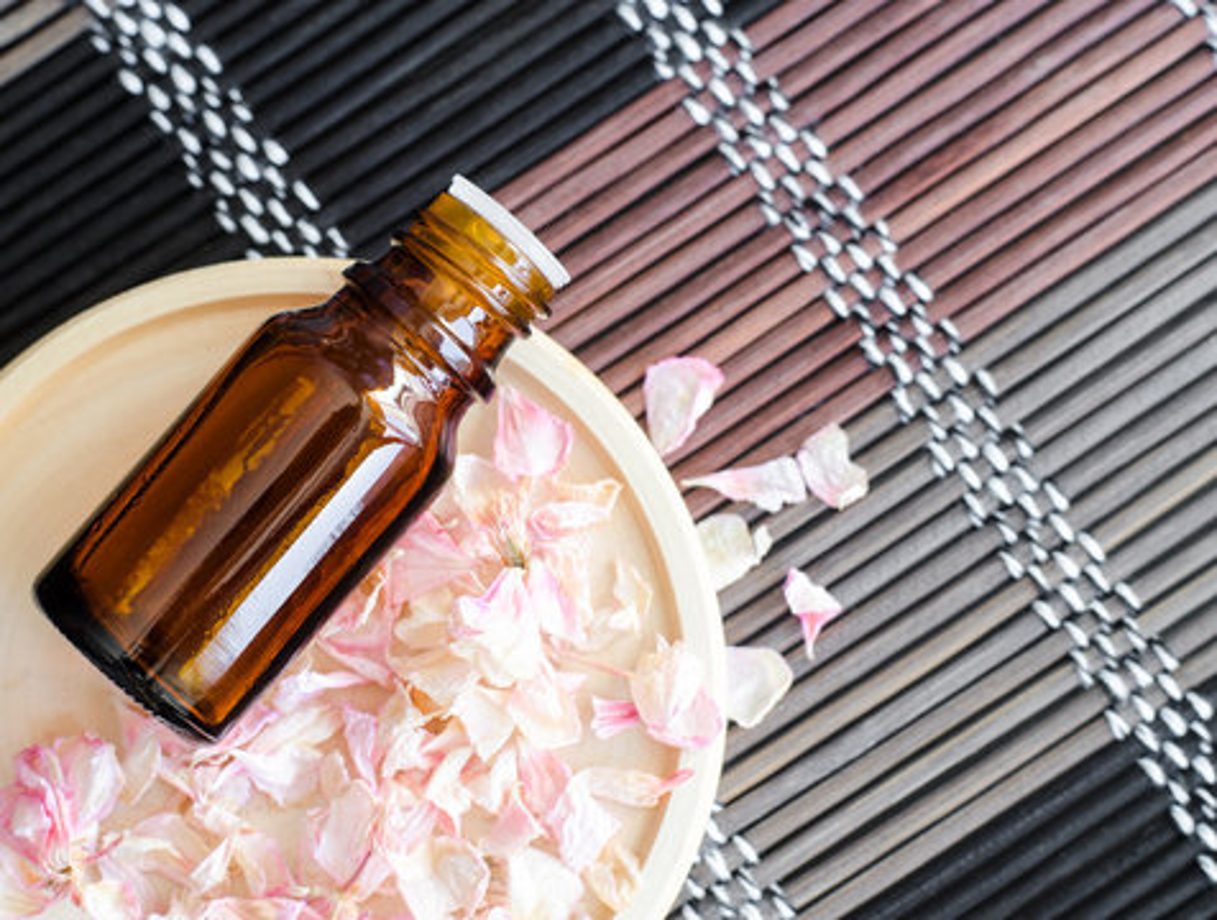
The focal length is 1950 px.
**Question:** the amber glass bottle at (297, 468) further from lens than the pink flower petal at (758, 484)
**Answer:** no

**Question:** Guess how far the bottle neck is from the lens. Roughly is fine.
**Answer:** 18 cm

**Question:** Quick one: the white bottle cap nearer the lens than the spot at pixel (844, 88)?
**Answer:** yes

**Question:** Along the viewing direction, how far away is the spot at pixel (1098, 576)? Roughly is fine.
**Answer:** 23 cm

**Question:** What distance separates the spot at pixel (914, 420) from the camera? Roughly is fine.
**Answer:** 23 cm

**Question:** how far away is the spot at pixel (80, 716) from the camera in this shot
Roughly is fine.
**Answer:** 20 cm

